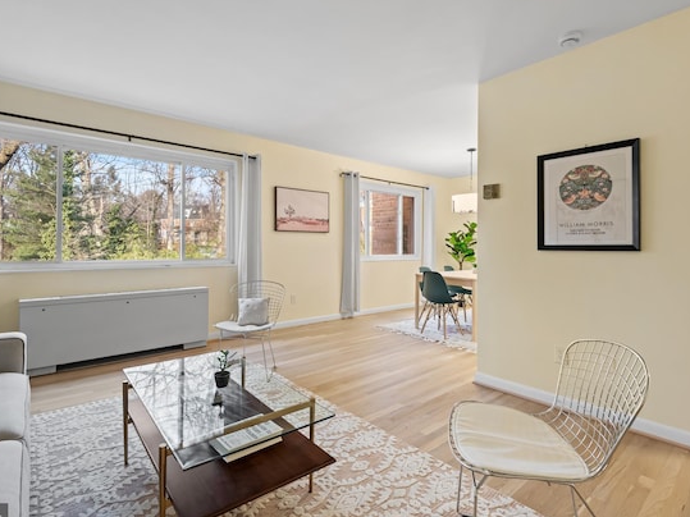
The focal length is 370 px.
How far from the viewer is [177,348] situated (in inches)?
152

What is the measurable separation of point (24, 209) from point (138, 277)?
3.64 ft

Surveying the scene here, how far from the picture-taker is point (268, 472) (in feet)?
4.77

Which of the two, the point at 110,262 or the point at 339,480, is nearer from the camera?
the point at 339,480

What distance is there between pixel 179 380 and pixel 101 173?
2687mm

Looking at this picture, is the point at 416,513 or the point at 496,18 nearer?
the point at 416,513

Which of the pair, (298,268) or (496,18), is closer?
(496,18)

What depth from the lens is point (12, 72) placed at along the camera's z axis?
2.80 m

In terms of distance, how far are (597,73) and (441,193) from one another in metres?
4.76

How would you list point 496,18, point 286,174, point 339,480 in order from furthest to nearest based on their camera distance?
point 286,174
point 496,18
point 339,480

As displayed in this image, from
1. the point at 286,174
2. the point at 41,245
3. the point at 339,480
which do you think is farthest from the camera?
the point at 286,174

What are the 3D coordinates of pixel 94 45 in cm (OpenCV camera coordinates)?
(-171, -145, 245)

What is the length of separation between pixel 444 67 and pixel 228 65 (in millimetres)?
1644

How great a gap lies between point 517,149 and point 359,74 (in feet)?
4.45

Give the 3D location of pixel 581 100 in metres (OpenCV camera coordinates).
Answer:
(1.58, -1.06, 2.56)

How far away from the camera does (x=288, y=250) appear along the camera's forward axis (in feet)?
16.4

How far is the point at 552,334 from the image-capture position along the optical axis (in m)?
2.73

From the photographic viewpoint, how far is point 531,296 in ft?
9.30

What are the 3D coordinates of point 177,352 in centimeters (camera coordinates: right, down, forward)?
(-174, 98, 377)

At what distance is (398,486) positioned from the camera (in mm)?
1751

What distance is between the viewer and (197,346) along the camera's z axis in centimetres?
395

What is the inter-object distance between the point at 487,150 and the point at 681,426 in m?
2.17

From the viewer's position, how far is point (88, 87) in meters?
3.10
